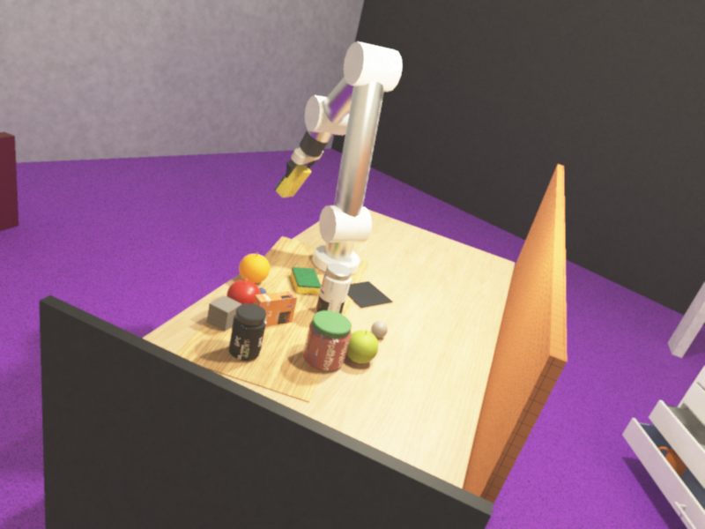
[request] What is the distance between the camera and the jar near (327, 340)? A rough figure will do.
[reply] Seen from the camera, the jar near (327, 340) lies at a depth of 104 centimeters.
[request] what depth is the sponge near (293, 182) at
A rough figure will do.
[reply] The sponge near (293, 182) is at a depth of 171 centimeters.
[request] I want to know how far the tile near (367, 294) is from the camera. A rough figure will do.
[reply] The camera depth at the tile near (367, 294) is 141 centimeters.
[request] Tell me: the spot at pixel (690, 481) or the spot at pixel (361, 305), which is nearer the camera?
[reply] The spot at pixel (690, 481) and the spot at pixel (361, 305) differ in depth, and the closer of them is the spot at pixel (361, 305).
[request] How much further away from here is the spot at pixel (351, 128) than the block near (222, 312)? A rough figure will do.
[reply] The additional distance from the camera to the spot at pixel (351, 128), beyond the block near (222, 312), is 25 centimeters.
[request] depth from camera for the spot at pixel (228, 272)
A rough figure will do.
[reply] In camera coordinates, the spot at pixel (228, 272) has a depth of 281 centimeters.
